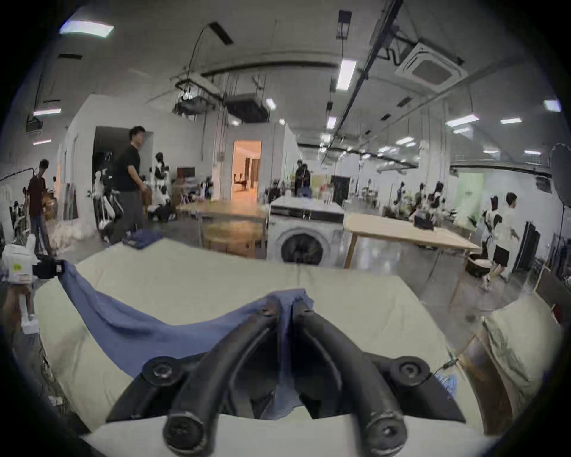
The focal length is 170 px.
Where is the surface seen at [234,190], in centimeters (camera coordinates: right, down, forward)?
(-203.2, -152.9, 643.6)

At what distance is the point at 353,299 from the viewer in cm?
69.0

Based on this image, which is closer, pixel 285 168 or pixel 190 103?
pixel 190 103

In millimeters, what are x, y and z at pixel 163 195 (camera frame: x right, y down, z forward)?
(-2761, -760, 3137)

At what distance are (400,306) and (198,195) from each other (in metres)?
4.117

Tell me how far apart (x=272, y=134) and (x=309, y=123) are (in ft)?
7.846

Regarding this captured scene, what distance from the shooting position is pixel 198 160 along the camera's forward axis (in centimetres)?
545.3

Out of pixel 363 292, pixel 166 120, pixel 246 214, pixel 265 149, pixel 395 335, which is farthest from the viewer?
pixel 265 149

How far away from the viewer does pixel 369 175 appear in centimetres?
680.2

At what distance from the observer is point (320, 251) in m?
1.369

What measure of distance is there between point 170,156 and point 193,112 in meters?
1.898

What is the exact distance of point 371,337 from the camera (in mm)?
475

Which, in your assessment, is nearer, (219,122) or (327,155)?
(219,122)

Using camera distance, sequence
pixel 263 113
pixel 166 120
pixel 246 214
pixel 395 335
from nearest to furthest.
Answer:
pixel 395 335 → pixel 246 214 → pixel 166 120 → pixel 263 113

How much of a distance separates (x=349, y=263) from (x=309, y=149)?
6.986 metres

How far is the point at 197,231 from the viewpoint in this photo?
2909 millimetres

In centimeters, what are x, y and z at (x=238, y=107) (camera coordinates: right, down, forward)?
(-145.6, -378.6, 428.9)

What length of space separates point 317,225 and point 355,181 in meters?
6.756

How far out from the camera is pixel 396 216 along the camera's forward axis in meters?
5.075

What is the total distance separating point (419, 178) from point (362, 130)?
3.573 meters

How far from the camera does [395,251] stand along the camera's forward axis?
2.872 meters

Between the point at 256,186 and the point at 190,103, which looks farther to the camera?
the point at 256,186

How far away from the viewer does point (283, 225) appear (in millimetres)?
1321
